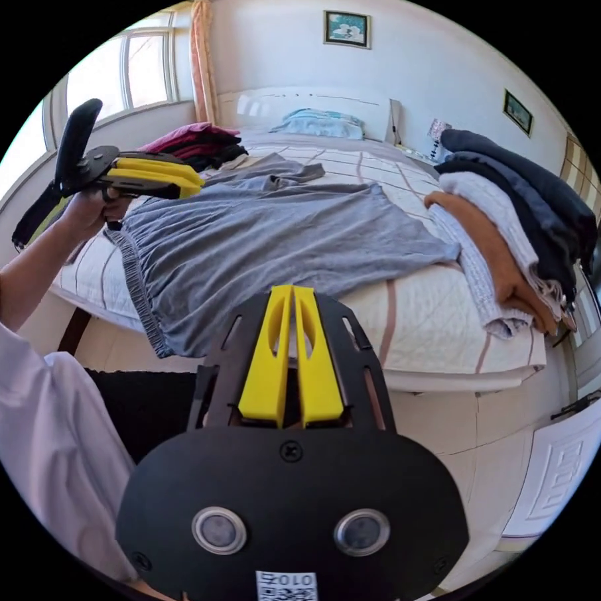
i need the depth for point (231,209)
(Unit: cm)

39.7

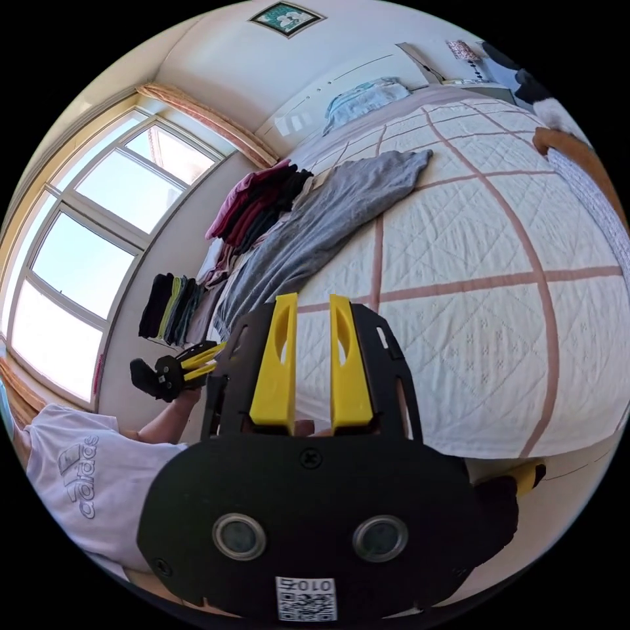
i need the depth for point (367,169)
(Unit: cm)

39.5

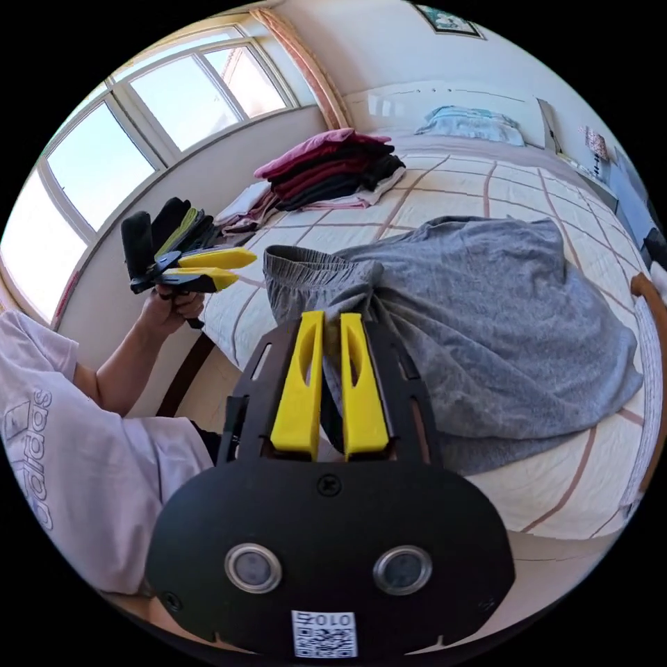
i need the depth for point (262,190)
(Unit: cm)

64.4

